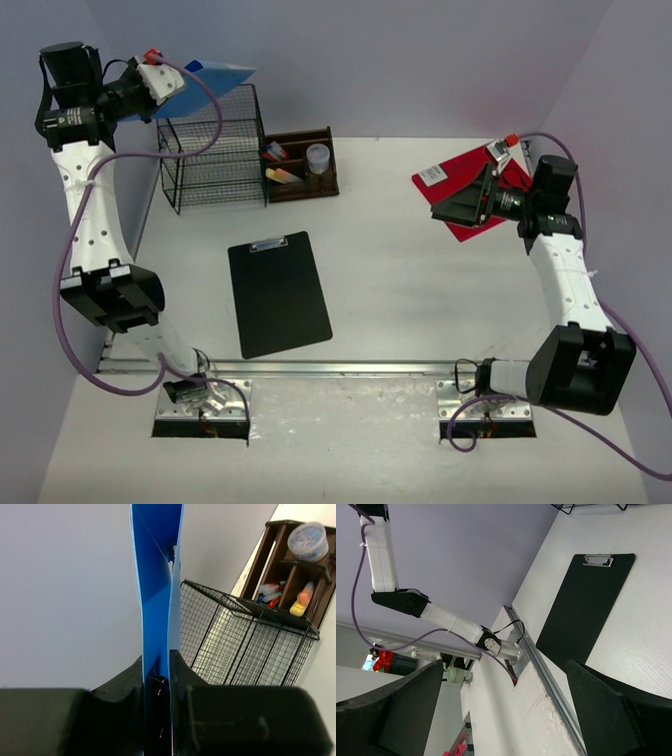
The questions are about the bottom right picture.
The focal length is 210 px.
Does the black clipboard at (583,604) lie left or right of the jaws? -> Going by the photo, right.
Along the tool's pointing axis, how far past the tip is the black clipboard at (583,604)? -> Close to 32.4 centimetres.
